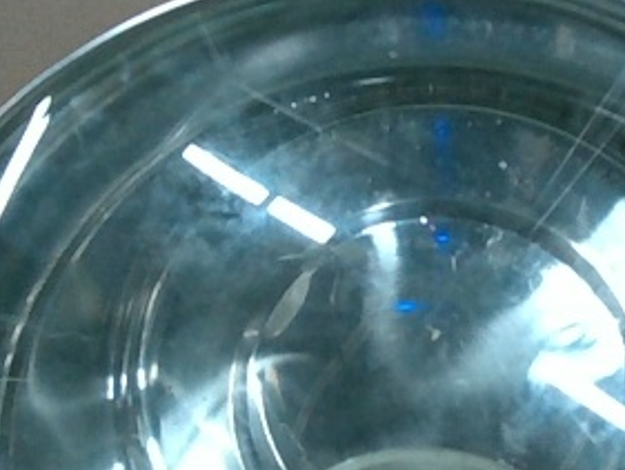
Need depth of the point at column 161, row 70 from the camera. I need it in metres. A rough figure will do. About 0.18 m.
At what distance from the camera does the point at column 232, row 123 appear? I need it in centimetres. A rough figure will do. About 20 cm.
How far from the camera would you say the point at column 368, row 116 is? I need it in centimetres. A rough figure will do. About 20 cm.
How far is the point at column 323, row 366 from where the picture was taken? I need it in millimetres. About 228 mm.
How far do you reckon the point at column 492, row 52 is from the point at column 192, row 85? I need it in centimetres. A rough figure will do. About 6 cm.
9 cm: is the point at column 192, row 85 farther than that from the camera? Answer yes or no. Yes.
